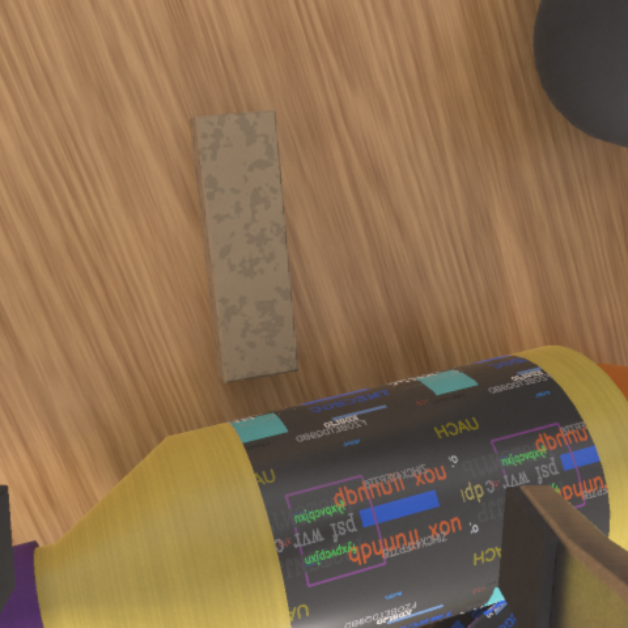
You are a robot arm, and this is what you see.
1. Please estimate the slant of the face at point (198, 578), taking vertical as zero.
around 53°
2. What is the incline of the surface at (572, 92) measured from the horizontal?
around 90°
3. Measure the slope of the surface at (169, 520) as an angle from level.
around 54°
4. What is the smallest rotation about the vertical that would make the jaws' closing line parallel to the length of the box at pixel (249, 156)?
around 84°
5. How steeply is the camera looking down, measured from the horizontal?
around 69°
